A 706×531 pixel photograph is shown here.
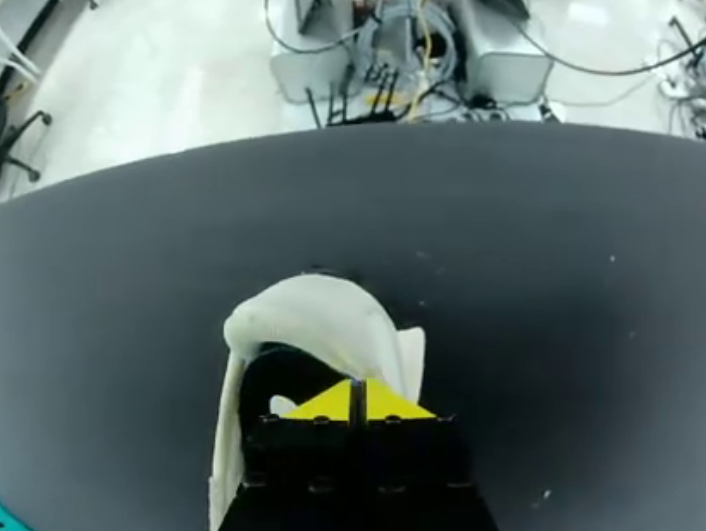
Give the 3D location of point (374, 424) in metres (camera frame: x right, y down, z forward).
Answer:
(0.005, 0.042, 0.088)

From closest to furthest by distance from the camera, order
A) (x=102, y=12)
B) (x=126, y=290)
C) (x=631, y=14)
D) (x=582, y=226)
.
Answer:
(x=582, y=226) < (x=126, y=290) < (x=631, y=14) < (x=102, y=12)

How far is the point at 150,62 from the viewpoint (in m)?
1.365

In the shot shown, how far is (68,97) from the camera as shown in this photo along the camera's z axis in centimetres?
142.3

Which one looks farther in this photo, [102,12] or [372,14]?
[102,12]

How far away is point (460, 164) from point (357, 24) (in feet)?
2.866

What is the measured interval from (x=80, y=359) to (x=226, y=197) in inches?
7.48

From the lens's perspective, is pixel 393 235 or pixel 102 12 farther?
pixel 102 12

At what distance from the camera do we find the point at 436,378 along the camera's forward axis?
20.4 centimetres

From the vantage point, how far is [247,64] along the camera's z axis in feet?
4.118

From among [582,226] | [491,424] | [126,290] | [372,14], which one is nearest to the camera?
[491,424]

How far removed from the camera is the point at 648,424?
0.174m

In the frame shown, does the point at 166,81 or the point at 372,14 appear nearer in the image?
the point at 372,14

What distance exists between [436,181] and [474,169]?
29mm

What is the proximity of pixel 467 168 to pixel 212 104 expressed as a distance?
129.3 cm

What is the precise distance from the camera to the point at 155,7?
1511 mm

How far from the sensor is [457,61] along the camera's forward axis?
89.3cm

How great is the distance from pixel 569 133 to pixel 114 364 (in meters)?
0.392

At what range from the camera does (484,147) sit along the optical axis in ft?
0.771

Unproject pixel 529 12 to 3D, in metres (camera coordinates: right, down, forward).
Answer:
(0.490, -0.696, 0.743)

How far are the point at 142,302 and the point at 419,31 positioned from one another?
0.983 metres

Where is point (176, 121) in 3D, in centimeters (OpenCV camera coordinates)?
(-70.3, -55.7, 123.5)

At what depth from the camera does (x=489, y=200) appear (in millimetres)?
226
